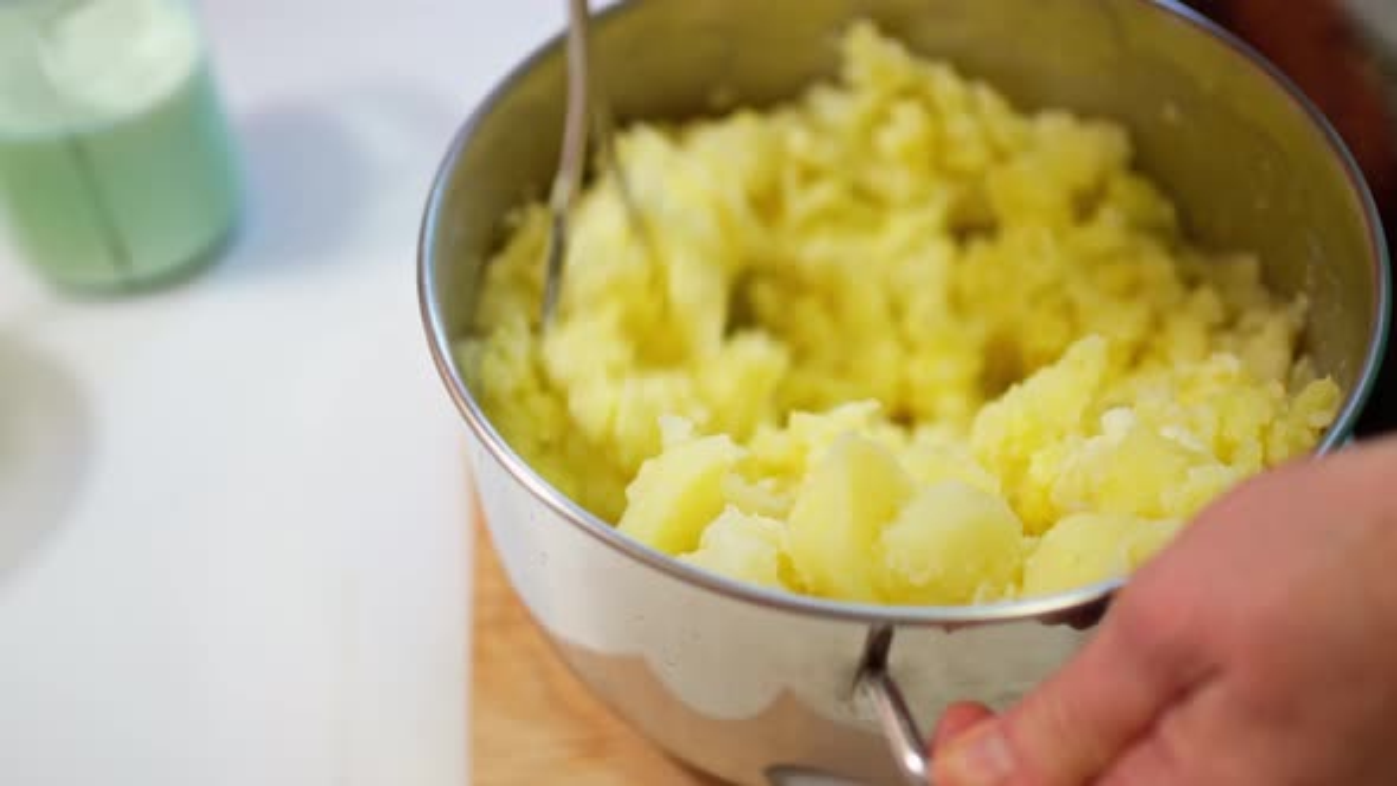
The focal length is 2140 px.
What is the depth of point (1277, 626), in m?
0.323
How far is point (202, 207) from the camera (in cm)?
55.4
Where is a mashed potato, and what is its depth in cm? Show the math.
Pixel: (893, 346)
Endpoints: (481, 325), (1334, 389)
Size in pixels = √((1334 − 481)² + (389 − 325)²) = 855 px
Real size ≈ 19.5 cm
Distance = focal length × real size / size in pixels = 2140 × 19.5 / 855 = 48.8 cm
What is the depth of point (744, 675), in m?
0.398
